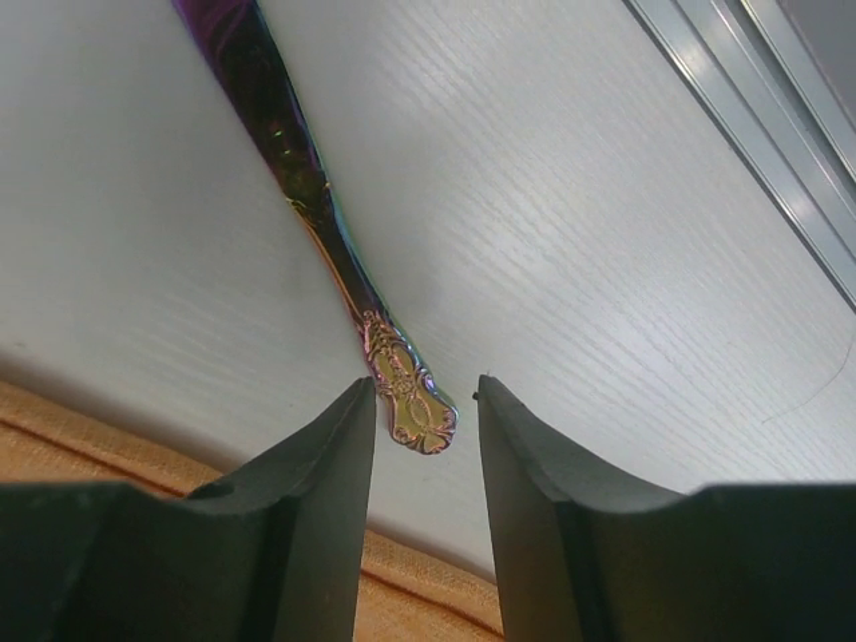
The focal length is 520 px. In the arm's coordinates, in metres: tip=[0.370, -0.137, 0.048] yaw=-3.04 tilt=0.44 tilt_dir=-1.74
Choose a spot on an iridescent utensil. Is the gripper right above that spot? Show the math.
Iridescent utensil: pixel (230, 32)
Where the gripper would land: (413, 337)
Gap right in the image ≈ -0.045 m
Gap up in the image ≈ 0.091 m
Image right, in the arm's axes = (cos(yaw), sin(yaw)) = (cos(-3.04), sin(-3.04)) = (-0.995, -0.101)
Image up, in the arm's axes = (-sin(yaw), cos(yaw)) = (0.101, -0.995)
Move = gap right × image right + gap up × image up = -0.045 × (-0.995, -0.101) + 0.091 × (0.101, -0.995) = (0.054, -0.086) m
New position = tip + move = (0.370, -0.137) + (0.054, -0.086) = (0.424, -0.223) m
Length of the move = √(0.054² + (-0.086)²) = 0.102 m
Lined up (within 0.02 m)? 0.102 ≥ 0.02, so no
